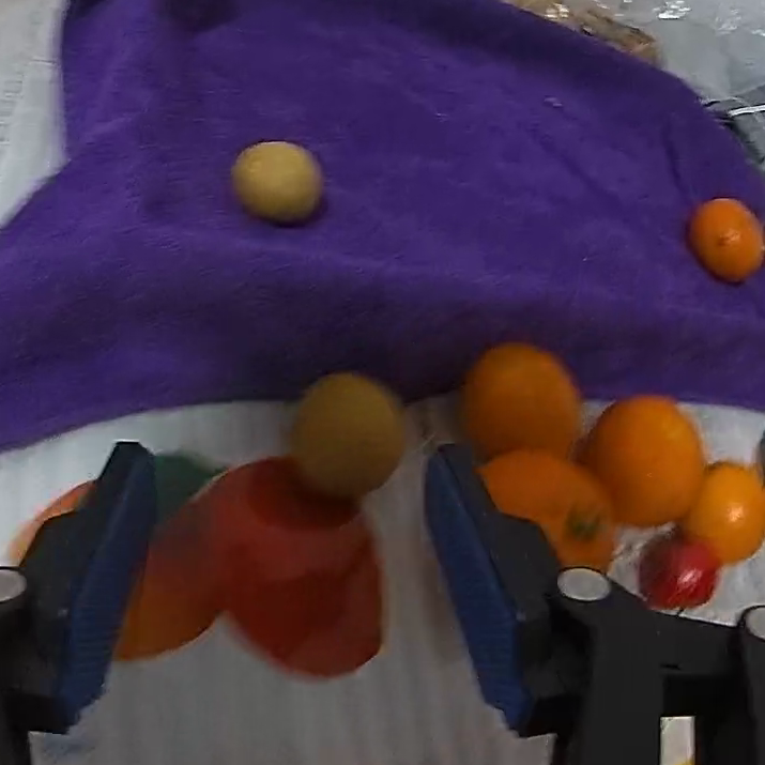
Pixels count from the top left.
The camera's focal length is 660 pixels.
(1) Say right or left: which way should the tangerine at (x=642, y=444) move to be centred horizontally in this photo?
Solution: Left
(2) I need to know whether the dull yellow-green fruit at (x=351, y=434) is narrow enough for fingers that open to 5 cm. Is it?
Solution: Yes
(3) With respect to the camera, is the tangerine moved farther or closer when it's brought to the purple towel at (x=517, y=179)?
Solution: Farther
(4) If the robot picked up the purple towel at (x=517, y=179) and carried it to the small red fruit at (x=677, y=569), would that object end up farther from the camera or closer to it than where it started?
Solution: Closer
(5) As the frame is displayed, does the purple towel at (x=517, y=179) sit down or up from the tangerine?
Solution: Up
